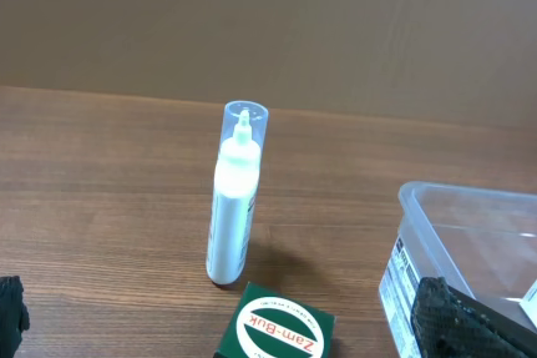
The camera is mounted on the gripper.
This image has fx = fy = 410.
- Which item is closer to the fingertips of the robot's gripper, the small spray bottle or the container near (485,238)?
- the small spray bottle
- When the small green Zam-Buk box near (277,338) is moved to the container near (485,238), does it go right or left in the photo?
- right
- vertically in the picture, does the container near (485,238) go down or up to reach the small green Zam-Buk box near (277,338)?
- down
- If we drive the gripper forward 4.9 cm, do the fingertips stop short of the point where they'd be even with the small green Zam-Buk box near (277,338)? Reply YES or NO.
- YES
